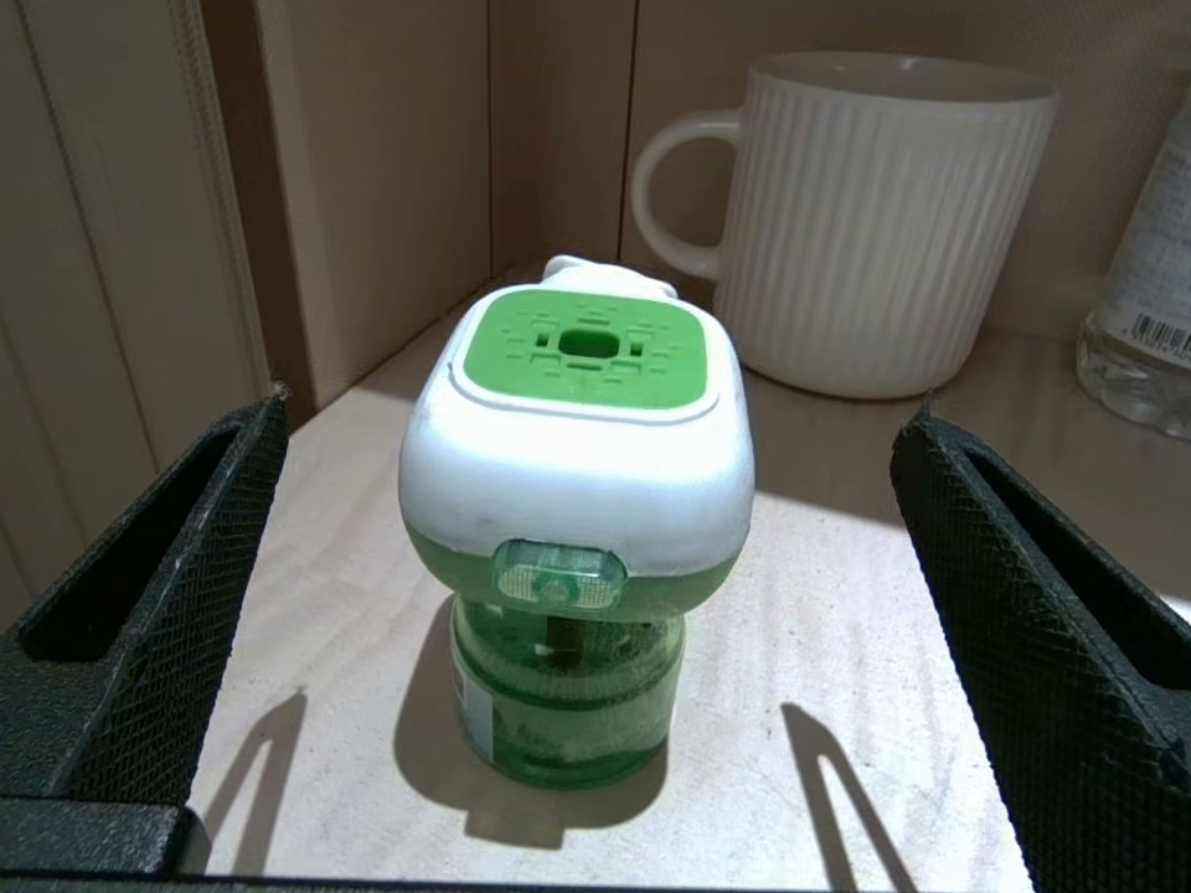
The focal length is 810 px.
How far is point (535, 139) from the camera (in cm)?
35.6
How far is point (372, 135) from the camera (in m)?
0.251
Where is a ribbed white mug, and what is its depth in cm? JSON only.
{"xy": [886, 140], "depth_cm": 22.6}
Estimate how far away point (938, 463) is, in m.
0.111
